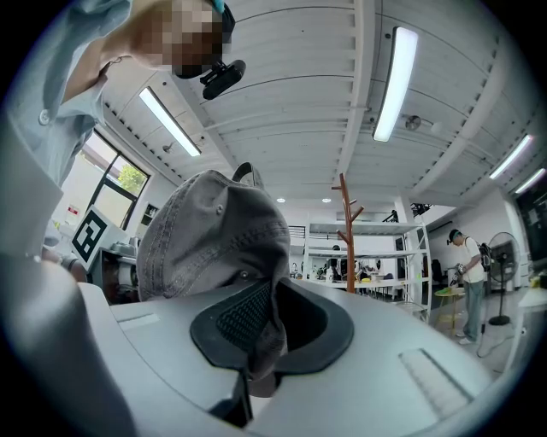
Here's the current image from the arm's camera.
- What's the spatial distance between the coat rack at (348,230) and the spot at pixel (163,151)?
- 3.5 metres
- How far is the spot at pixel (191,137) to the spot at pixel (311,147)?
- 2.0 metres
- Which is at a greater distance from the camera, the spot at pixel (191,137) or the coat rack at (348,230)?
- the spot at pixel (191,137)
